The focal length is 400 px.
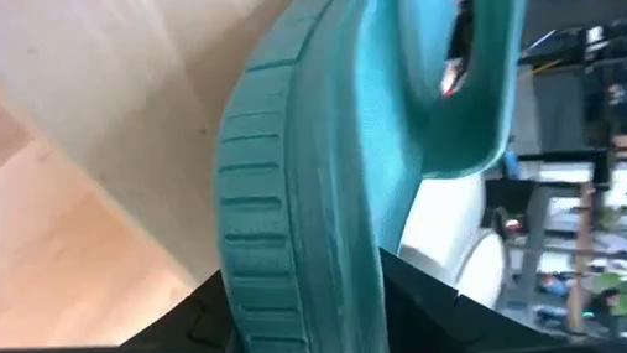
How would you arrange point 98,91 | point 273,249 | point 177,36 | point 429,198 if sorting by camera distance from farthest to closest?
point 429,198
point 177,36
point 98,91
point 273,249

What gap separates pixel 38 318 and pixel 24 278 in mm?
26

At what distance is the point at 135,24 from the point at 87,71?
0.022 metres

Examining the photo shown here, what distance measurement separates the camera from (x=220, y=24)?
0.142m

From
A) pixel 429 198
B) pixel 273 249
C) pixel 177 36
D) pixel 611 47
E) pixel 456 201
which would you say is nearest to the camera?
pixel 273 249

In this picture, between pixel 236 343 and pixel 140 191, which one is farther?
pixel 140 191

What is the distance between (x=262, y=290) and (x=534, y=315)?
4232 mm

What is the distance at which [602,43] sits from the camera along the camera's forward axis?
436.3 cm

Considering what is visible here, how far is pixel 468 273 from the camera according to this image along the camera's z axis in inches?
10.96

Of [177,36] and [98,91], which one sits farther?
[177,36]

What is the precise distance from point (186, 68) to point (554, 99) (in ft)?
18.201

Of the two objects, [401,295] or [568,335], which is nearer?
[401,295]

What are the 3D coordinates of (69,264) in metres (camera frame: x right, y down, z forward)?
(-0.148, 0.053, 0.233)

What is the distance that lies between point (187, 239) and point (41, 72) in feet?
0.209

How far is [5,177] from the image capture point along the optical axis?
20.6 cm

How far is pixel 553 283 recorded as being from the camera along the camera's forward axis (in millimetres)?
3597

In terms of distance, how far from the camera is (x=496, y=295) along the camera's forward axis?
13.25 inches

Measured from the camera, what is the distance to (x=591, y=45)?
4.339 m

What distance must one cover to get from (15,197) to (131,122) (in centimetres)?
15.0

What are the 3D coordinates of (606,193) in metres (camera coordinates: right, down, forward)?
(2.683, 0.163, 3.883)

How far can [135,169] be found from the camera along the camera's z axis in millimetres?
115

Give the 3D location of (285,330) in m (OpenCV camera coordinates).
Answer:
(-0.005, 0.025, 0.065)

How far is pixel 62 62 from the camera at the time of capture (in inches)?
3.90
